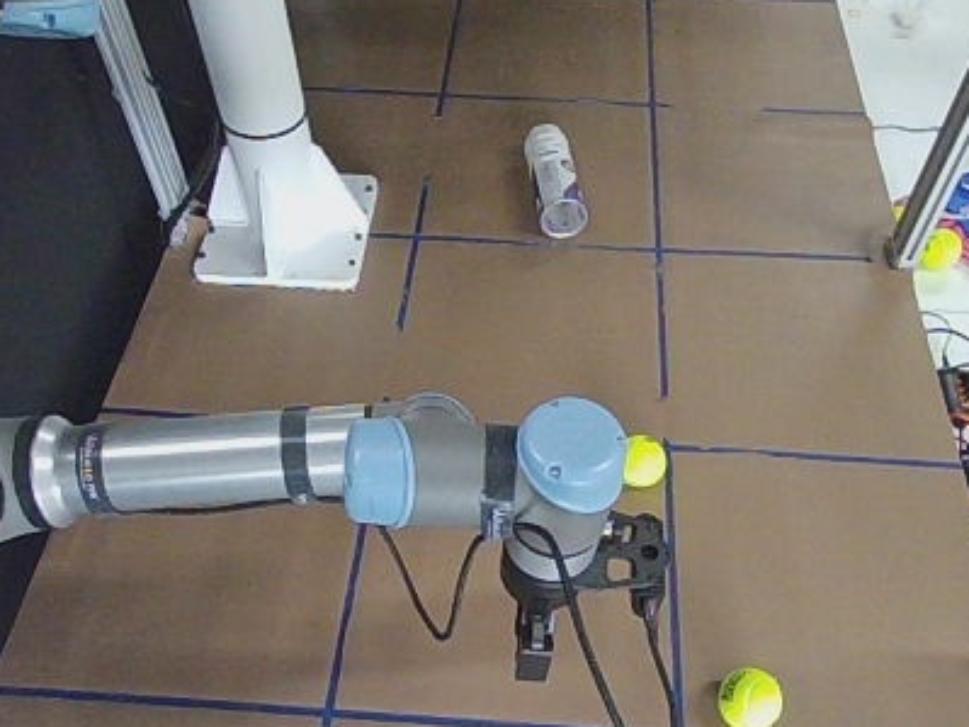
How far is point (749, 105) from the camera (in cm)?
169.4
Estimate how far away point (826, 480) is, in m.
1.207
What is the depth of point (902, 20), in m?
2.042
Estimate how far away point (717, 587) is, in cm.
111.4
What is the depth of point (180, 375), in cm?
130.4
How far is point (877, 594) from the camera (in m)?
1.109
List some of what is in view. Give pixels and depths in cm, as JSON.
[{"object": "clear tennis ball can", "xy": [564, 210], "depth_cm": 149.6}, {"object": "white pedestal column", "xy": [278, 215], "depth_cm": 136.9}]
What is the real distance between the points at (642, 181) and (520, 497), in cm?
110.7
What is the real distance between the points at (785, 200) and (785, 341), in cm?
32.5
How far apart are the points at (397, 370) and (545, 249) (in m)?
0.343
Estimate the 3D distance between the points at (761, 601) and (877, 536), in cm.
19.1
